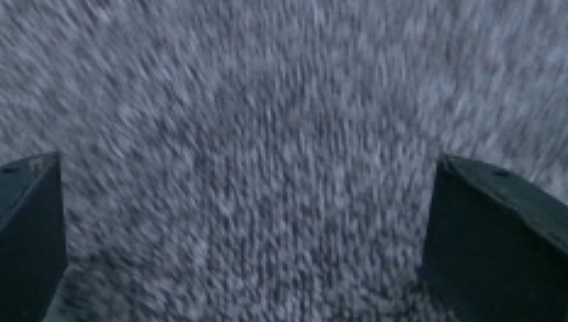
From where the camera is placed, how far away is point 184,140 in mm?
132

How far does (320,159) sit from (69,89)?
6.8cm

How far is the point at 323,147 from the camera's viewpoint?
138 mm

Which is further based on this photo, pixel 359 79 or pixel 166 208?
pixel 359 79

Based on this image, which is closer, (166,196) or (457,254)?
(457,254)

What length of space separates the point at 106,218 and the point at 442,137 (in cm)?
8.7

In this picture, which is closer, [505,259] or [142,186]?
[505,259]

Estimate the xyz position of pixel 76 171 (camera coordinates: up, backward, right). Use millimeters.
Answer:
(-3, -124, -51)

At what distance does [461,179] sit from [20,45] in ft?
0.38

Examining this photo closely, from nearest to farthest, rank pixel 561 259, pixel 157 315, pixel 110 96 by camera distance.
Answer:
1. pixel 561 259
2. pixel 157 315
3. pixel 110 96

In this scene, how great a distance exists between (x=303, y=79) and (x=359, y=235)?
45 mm

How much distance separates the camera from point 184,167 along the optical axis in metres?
0.13

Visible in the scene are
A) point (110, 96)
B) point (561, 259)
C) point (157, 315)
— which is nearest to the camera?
point (561, 259)

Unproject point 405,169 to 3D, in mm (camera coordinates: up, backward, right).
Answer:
(-2, -138, 30)

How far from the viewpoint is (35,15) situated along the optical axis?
141mm

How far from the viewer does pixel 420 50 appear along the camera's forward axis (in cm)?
15.4

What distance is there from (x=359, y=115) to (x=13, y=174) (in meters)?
0.09

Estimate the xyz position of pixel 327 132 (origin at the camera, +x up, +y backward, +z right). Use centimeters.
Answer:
(0.7, -14.0, 1.1)

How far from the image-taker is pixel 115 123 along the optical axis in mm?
131

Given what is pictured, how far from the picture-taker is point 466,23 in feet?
0.52

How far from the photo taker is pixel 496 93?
150 mm

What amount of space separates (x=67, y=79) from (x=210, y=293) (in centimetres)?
6.8

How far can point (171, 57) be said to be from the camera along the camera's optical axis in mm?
142
